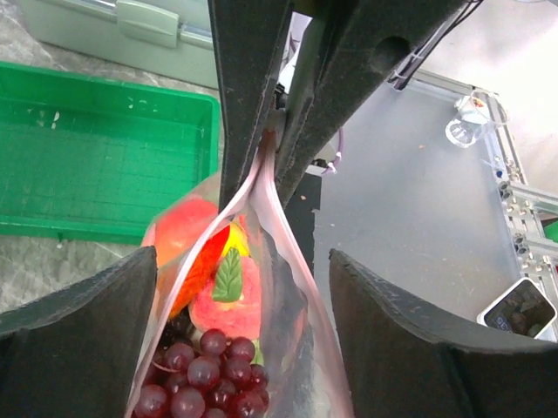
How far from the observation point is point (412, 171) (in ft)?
2.37

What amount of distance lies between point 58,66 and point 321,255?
0.52m

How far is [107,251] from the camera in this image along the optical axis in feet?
1.56

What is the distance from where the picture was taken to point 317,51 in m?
0.09

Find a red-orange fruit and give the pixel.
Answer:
(180, 236)

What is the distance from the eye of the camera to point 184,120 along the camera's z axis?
60.1 centimetres

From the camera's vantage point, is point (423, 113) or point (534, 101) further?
point (534, 101)

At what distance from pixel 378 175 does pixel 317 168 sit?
0.12 meters

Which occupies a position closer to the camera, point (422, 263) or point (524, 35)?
point (422, 263)

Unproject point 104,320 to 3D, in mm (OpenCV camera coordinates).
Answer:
(-46, 30, 97)

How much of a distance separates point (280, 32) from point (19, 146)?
1.836 feet

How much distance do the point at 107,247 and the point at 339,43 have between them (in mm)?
466

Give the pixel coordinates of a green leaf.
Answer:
[227,279]

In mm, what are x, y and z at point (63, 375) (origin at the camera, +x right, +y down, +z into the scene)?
(-45, 35, 76)

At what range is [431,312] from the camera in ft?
0.29

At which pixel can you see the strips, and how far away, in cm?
(290, 252), 12.3 cm

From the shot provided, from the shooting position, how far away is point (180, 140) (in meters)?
0.59

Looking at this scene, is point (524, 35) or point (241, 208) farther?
point (524, 35)

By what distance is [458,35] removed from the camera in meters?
0.96

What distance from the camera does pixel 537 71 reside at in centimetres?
107.2
